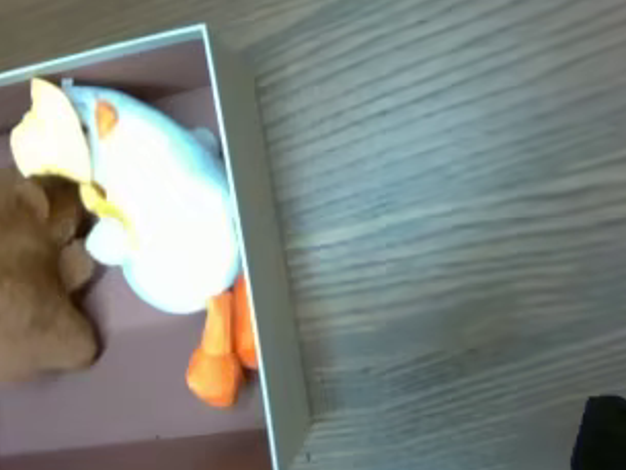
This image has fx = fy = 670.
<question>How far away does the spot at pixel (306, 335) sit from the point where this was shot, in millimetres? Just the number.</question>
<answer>356</answer>
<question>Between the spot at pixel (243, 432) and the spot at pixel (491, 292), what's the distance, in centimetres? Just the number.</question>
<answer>14.8</answer>
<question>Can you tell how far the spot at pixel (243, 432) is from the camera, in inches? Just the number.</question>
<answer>14.1</answer>
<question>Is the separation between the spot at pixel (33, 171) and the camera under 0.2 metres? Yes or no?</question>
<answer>No.</answer>
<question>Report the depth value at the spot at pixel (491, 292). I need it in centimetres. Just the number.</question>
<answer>34.4</answer>
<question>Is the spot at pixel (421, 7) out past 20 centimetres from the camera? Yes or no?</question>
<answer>Yes.</answer>
